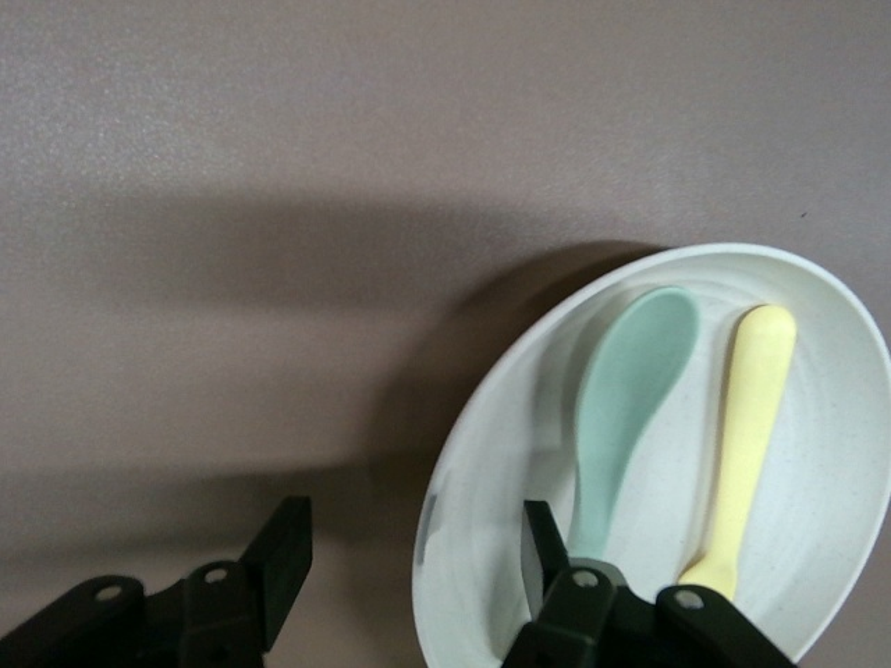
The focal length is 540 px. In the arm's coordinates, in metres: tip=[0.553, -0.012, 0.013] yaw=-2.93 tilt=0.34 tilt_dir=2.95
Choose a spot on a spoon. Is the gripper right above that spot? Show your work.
Spoon: pixel (642, 355)
Spot straight below the gripper: (416, 543)
Offset right in the image ≈ 0.074 m
Offset up in the image ≈ 0.054 m
Image right, in the arm's axes = (cos(yaw), sin(yaw)) = (cos(-2.93), sin(-2.93)) = (-0.978, -0.210)
Image up, in the arm's axes = (-sin(yaw), cos(yaw)) = (0.210, -0.978)
Move = offset right × image right + offset up × image up = 0.074 × (-0.978, -0.210) + 0.054 × (0.210, -0.978) = (-0.061, -0.068) m
Target = tip + move = (0.553, -0.012) + (-0.061, -0.068) = (0.492, -0.080) m
Length of the move = √((-0.061)² + (-0.068)²) = 0.091 m
Lined up (within 0.02 m)? 0.091 ≥ 0.02, so no
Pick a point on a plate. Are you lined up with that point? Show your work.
Plate: pixel (824, 486)
Spot straight below the gripper: (416, 543)
Offset right in the image ≈ 0.170 m
Offset up in the image ≈ -0.012 m, ignoring height (the point only appears above the landing spot because of the viewpoint)
Image right, in the arm's axes = (cos(yaw), sin(yaw)) = (cos(-2.93), sin(-2.93)) = (-0.978, -0.210)
Image up, in the arm's axes = (-sin(yaw), cos(yaw)) = (0.210, -0.978)
Move = offset right × image right + offset up × image up = 0.170 × (-0.978, -0.210) + (-0.012) × (0.210, -0.978) = (-0.169, -0.024) m
Target = tip + move = (0.553, -0.012) + (-0.169, -0.024) = (0.384, -0.036) m
Length of the move = √((-0.169)² + (-0.024)²) = 0.171 m
Lined up (within 0.02 m)? 0.171 ≥ 0.02, so no
